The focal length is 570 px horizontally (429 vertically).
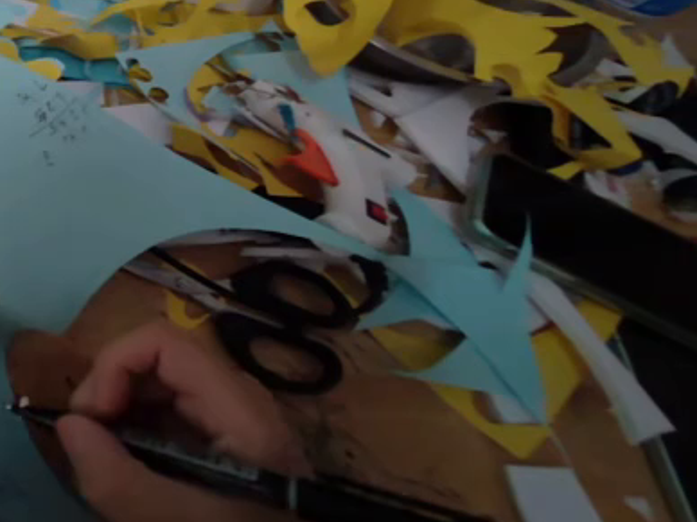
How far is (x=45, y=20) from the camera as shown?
0.255 meters

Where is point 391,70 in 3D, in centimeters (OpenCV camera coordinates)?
(3.8, -15.3, 40.8)

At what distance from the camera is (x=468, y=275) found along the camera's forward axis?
0.362m

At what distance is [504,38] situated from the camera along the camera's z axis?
0.367 meters

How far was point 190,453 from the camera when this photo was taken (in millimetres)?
194

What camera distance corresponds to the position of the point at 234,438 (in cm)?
20.1

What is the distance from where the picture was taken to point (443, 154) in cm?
39.5

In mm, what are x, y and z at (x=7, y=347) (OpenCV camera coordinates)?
(-118, 54, 221)

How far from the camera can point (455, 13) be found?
14.39 inches

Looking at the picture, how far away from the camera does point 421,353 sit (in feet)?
1.126

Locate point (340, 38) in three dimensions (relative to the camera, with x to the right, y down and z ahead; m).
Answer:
(0.011, -0.152, 0.332)

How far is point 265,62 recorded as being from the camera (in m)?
0.339
